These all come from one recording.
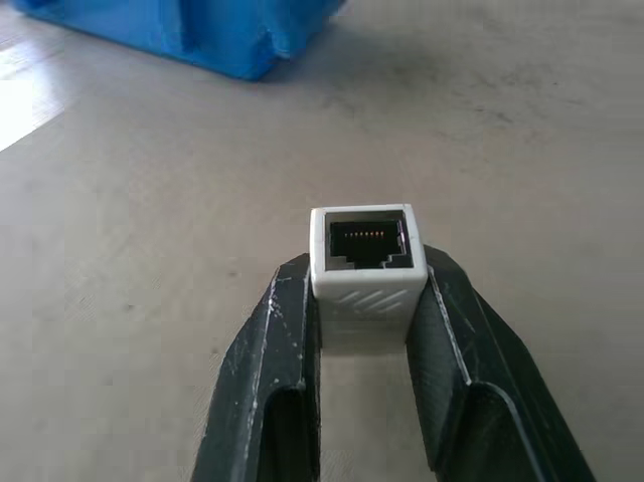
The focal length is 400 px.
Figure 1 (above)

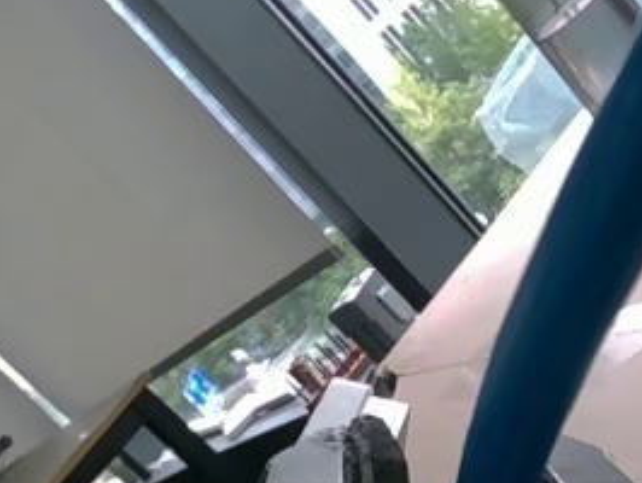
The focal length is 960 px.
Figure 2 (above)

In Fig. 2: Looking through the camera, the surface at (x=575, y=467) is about 3.2 inches away.
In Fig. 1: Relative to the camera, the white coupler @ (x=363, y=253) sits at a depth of 3.6 inches.
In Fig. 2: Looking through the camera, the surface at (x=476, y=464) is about 2.8 inches away.
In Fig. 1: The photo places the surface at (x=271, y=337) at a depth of 2.7 inches.
